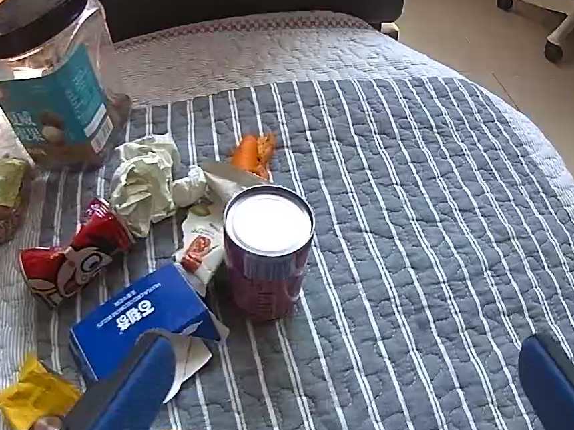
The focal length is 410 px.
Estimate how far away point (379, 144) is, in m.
0.386
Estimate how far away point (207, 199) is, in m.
0.310
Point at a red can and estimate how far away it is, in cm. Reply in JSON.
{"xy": [268, 225], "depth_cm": 22.6}
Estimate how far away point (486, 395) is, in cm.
26.6
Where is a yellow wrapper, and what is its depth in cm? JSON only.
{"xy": [38, 393], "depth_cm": 19.6}
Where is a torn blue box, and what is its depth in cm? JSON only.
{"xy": [161, 301], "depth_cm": 24.9}
